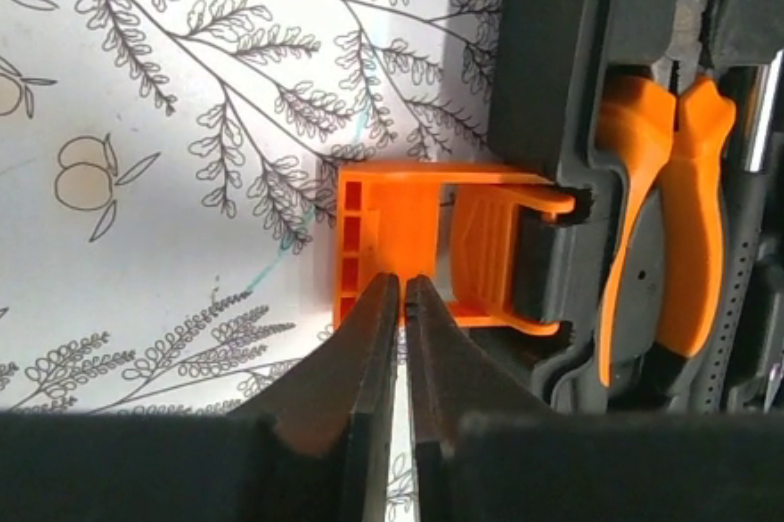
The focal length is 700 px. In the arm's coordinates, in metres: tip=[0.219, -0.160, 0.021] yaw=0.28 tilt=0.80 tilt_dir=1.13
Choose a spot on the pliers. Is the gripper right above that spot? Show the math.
Pliers: at (670, 202)
Going straight down, the gripper lands at: (369, 270)
Error right in the picture ≈ 0.077 m
Error up in the picture ≈ 0.009 m
Picture right, in the arm's axes = (cos(yaw), sin(yaw)) = (cos(0.28), sin(0.28)) = (0.961, 0.276)
Picture up, in the arm's axes = (-sin(yaw), cos(yaw)) = (-0.276, 0.961)
Move = error right × picture right + error up × picture up = 0.077 × (0.961, 0.276) + 0.009 × (-0.276, 0.961) = (0.072, 0.030) m
New position = tip + move = (0.219, -0.160) + (0.072, 0.030) = (0.291, -0.130) m
Length of the move = √(0.072² + 0.030²) = 0.078 m
Lined up (within 0.02 m)? 0.078 ≥ 0.02, so no
